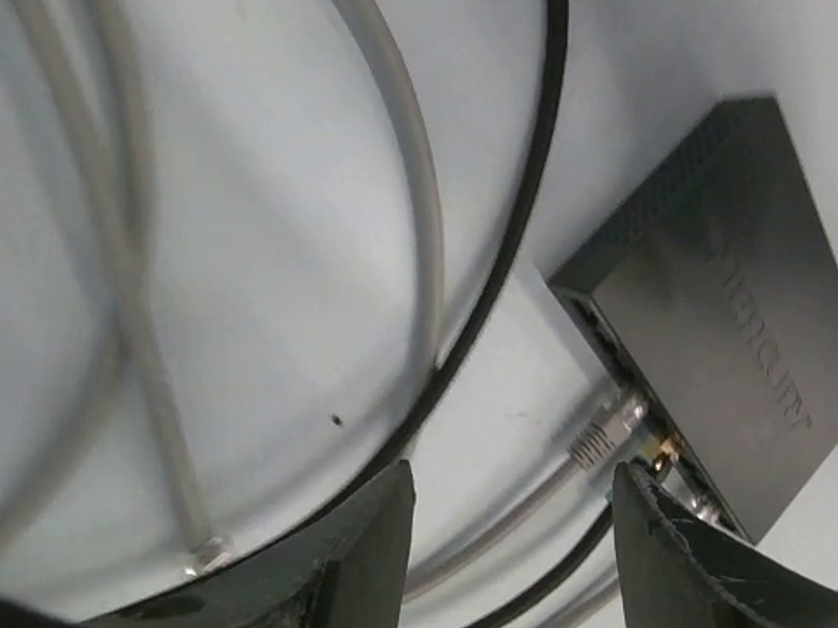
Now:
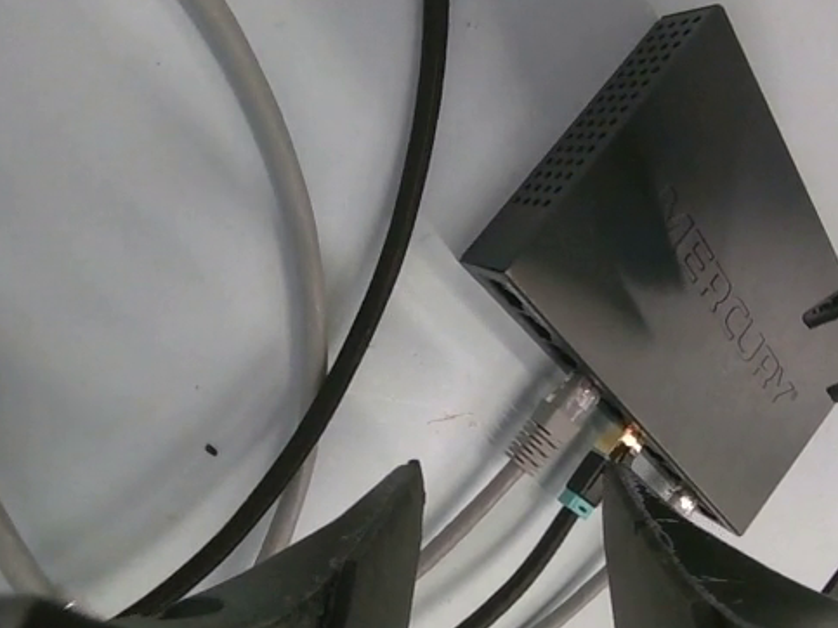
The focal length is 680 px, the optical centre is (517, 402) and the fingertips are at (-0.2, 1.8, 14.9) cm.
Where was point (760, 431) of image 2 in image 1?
[779, 452]
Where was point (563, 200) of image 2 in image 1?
[639, 239]
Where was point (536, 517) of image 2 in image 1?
[586, 509]
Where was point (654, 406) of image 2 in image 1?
[694, 421]
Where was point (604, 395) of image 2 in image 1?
[653, 407]
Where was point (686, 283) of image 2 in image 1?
[728, 318]
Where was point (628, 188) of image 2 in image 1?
[690, 235]
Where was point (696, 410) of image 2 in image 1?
[727, 428]
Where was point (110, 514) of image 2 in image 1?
[257, 466]
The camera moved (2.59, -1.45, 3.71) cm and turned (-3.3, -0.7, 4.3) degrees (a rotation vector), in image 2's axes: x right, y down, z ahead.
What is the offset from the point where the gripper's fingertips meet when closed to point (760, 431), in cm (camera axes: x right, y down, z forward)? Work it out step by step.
Match in image 1: (779, 452)
Lens distortion: small
With the camera's turn undone = (779, 452) rotated by (3.3, 0.7, -4.3) degrees = (790, 393)
Shift in y = 393 - 431 = -38 px
Pixels from centre = 393 - 402 = -9 px
Depth = (focal length * move down - pixels from centre * move ahead) / shift = (680 * (-1.45) - (-9) * 3.71) / (-38) = (-986 - (-33.39)) / (-38) = -952.61 / (-38) = 25.1 cm
Right of the camera = (x - centre x) * depth / focal length = (760 - 517) * 25.1 / 680 = 9.0 cm
Down from the camera = (y - centre y) * depth / focal length = (431 - 402) * 25.1 / 680 = 1.1 cm
Offset = (right, down, depth) - fingertips = (9.0, 1.1, 25.1) - (-0.2, 1.8, 14.9) = (9.2, -0.7, 10.2) cm
Would the fingertips close on that exact spot? no
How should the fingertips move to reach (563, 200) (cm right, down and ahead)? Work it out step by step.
Match in image 1: (639, 239)
Lens distortion: small
With the camera's turn undone = (639, 239) rotated by (3.3, 0.7, -4.3) degrees = (635, 187)
Shift in x = 635 - 563 = 72 px
Pixels from centre = 635 - 517 = 118 px
Depth = (focal length * move right - pixels from centre * move ahead) / shift = (680 * 2.59 - 118 * 3.71) / 72 = (1761.2 - 437.78) / 72 = 1323.42 / 72 = 18.4 cm
Right of the camera = (x - centre x) * depth / focal length = (563 - 517) * 18.4 / 680 = 1.2 cm
Down from the camera = (y - centre y) * depth / focal length = (200 - 402) * 18.4 / 680 = -5.5 cm
Offset = (right, down, depth) - fingertips = (1.2, -5.5, 18.4) - (-0.2, 1.8, 14.9) = (1.4, -7.3, 3.5) cm
Would the fingertips close on that exact spot? no
